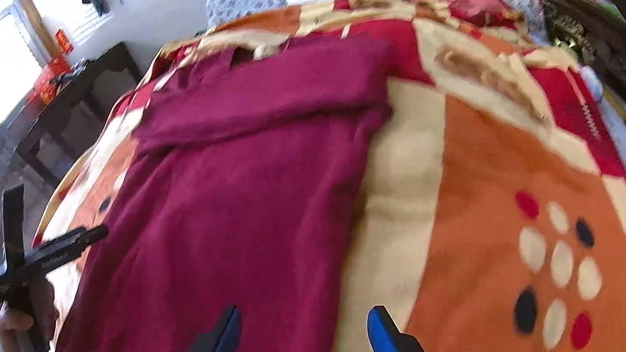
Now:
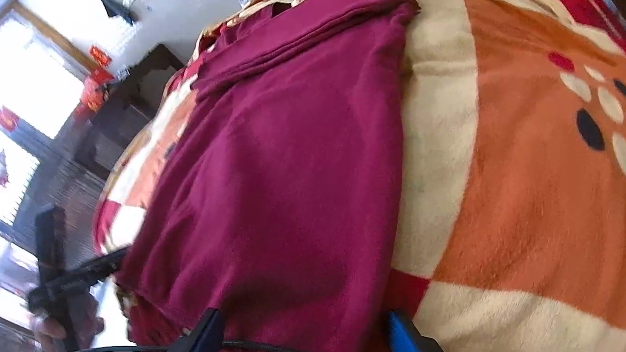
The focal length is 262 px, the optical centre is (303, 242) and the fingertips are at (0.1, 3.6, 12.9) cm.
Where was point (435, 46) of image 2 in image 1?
[397, 176]
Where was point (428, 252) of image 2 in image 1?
out of view
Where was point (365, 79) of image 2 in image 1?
[312, 222]
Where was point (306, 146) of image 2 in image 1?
[240, 292]
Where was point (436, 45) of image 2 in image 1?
[398, 175]
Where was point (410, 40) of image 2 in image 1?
[371, 162]
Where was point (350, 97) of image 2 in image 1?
[292, 244]
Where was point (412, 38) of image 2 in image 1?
[374, 159]
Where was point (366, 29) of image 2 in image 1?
[327, 131]
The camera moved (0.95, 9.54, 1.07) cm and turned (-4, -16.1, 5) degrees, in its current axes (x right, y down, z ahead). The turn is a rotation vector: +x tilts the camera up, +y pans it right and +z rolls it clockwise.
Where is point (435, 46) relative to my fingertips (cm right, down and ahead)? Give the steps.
Match in image 1: (397, 176)
Lens distortion: too large to triangulate
Depth by eye ≈ 16.0 cm
Right of the camera ≈ 11.6 cm
Down from the camera ≈ -17.3 cm
From the fingertips = (right, down, depth) - fingertips = (11.6, -17.3, 16.0) - (0.1, 3.6, 12.9) = (11.5, -20.9, 3.1) cm
Is that point where the fingertips would close? no
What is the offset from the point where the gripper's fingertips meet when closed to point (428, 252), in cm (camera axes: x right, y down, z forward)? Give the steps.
Match in image 1: out of view, so can't triangulate
Depth by eye ≈ 11.7 cm
Right of the camera ≈ 6.1 cm
Down from the camera ≈ 0.5 cm
From the fingertips = (right, down, depth) - fingertips = (6.1, 0.5, 11.7) - (0.1, 3.6, 12.9) = (6.0, -3.1, -1.2) cm
Is that point where the fingertips would close? no
